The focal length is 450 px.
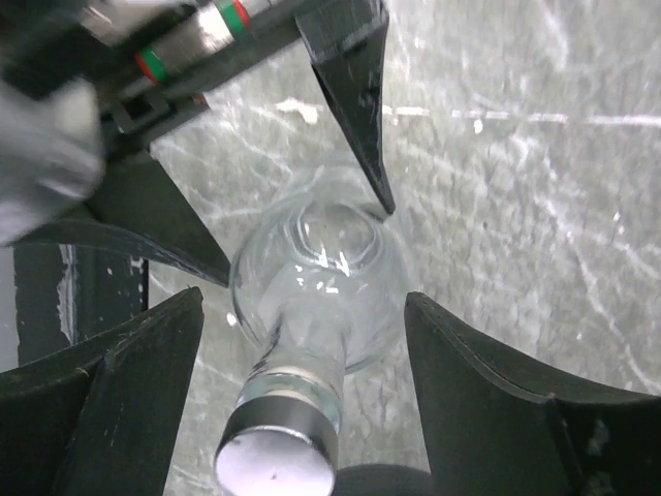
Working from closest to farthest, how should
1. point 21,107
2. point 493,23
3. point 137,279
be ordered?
point 21,107 → point 493,23 → point 137,279

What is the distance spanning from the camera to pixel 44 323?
0.379m

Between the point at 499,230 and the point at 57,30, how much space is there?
1.075 ft

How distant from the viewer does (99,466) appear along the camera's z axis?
81mm

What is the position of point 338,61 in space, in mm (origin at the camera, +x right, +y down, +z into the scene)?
(2, -51, 123)

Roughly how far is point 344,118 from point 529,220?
238 millimetres

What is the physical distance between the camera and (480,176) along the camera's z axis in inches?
13.32

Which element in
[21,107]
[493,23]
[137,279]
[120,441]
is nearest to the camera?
[21,107]

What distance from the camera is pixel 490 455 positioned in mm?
76

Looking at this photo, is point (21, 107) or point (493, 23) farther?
point (493, 23)

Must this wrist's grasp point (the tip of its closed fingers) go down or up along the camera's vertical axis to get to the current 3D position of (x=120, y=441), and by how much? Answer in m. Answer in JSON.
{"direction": "down", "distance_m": 0.021}

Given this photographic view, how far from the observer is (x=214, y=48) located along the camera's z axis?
11.1 cm

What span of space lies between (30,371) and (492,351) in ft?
0.294

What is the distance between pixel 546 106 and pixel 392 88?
0.369ft

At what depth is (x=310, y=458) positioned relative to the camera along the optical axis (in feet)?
0.328

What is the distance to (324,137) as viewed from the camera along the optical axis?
1.128 ft

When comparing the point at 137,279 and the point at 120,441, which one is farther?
the point at 137,279

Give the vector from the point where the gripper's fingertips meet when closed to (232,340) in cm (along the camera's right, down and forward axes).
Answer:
(-7.1, 5.9, 22.1)

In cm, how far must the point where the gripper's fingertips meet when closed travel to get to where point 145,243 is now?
7.3

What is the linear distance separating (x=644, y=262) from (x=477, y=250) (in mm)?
122

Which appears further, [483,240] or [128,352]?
[483,240]

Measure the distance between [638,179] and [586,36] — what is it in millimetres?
109

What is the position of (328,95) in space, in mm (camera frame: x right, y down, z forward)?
(-1, -48, 141)

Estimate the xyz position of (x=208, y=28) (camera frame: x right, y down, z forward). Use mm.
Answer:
(-30, -54, 109)

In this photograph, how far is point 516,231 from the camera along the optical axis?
0.341 m

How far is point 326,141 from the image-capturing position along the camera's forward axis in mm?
344

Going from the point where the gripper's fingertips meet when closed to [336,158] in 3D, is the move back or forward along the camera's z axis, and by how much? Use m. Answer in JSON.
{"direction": "forward", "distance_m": 0.196}
